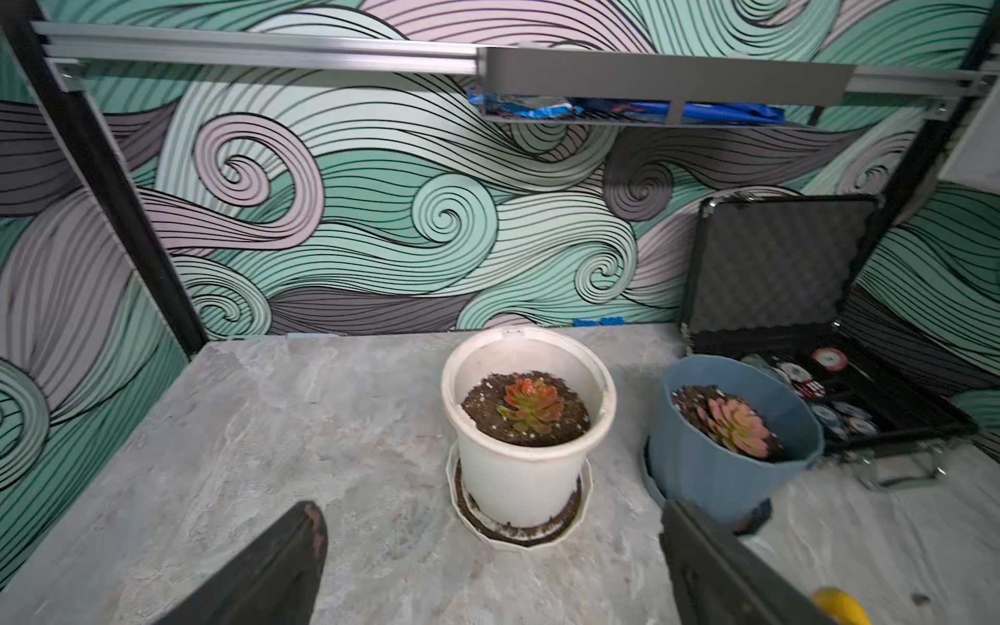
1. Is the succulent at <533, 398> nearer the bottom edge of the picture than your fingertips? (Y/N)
N.
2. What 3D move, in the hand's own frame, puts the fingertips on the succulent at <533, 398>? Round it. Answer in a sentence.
The hand-frame displacement from the fingertips to the succulent at <533, 398> is 0.04m to the right, 0.14m down and 0.22m forward.
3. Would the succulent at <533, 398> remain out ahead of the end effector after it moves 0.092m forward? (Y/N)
Y
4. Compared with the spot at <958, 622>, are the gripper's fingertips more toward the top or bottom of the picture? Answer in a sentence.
The gripper's fingertips are closer to the top edge than the spot at <958, 622>.
